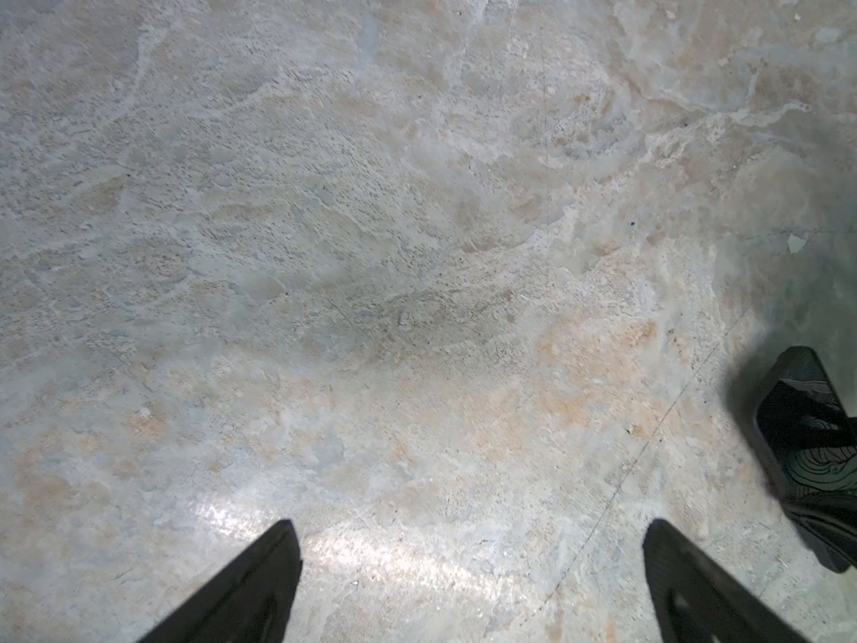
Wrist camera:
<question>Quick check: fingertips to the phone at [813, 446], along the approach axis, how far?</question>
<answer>approximately 0.12 m</answer>
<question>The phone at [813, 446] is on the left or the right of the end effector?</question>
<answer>right</answer>
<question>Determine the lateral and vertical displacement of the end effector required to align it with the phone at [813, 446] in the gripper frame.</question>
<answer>right by 0.24 m, down by 0.09 m</answer>
